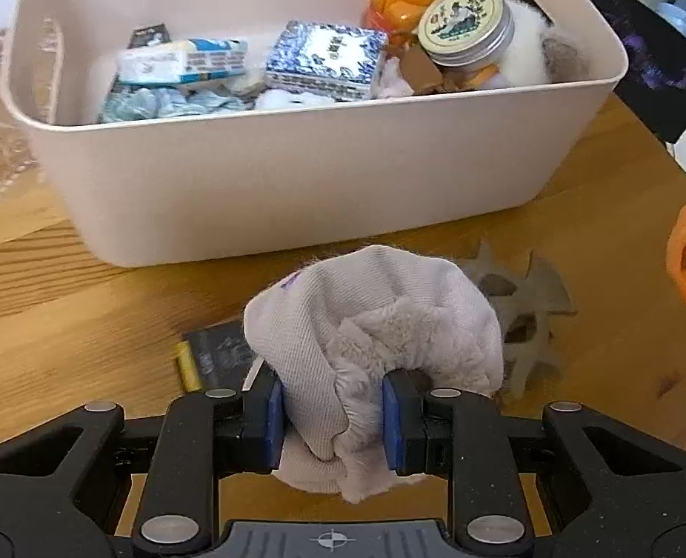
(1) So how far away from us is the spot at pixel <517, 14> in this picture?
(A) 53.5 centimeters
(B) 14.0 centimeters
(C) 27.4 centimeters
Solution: (C)
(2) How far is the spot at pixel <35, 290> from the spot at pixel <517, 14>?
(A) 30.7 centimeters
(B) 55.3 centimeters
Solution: (A)
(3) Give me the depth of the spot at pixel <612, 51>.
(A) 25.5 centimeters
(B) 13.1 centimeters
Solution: (A)
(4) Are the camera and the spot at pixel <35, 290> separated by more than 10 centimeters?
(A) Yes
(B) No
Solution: (A)
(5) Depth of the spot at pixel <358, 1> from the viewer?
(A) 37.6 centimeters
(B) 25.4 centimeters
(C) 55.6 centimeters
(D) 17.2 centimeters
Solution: (A)
